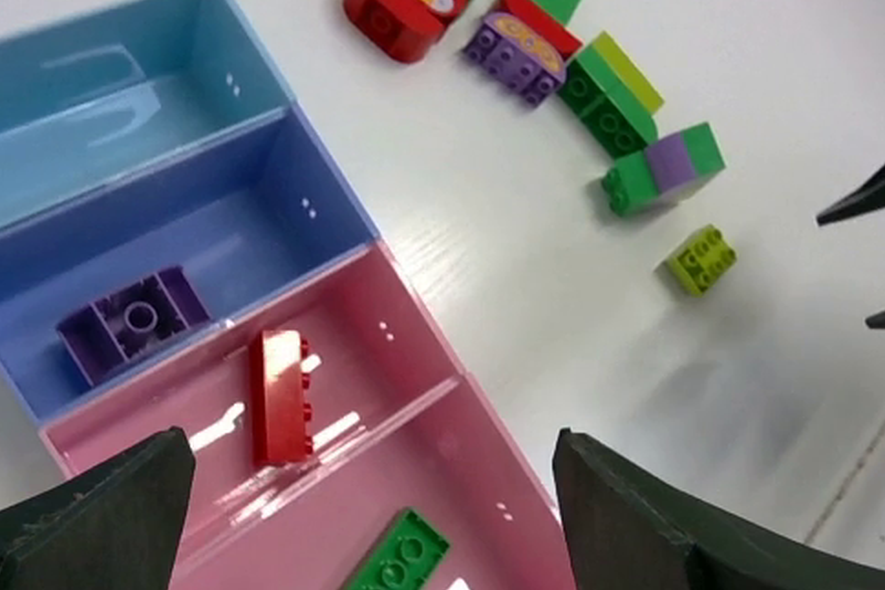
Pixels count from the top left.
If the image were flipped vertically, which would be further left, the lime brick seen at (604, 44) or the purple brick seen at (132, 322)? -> the purple brick
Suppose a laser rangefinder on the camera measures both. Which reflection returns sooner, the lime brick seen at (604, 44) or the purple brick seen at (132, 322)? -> the purple brick
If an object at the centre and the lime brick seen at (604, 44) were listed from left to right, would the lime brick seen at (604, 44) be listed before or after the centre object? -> after
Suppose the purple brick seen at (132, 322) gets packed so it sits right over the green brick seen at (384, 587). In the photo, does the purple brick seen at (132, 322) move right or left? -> right
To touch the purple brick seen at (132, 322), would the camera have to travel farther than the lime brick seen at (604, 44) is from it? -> no
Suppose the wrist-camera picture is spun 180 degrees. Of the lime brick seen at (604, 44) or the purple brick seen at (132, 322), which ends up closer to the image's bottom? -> the lime brick
